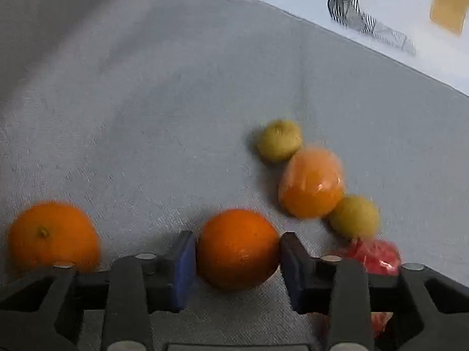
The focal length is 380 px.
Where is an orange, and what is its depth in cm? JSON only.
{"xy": [238, 245], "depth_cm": 13.9}
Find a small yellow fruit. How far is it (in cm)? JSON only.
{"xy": [277, 141], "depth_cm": 21.3}
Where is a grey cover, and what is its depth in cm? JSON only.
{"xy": [23, 59], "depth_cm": 14.6}
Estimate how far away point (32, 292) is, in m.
0.079
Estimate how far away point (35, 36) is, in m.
0.146
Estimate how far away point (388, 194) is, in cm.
24.5
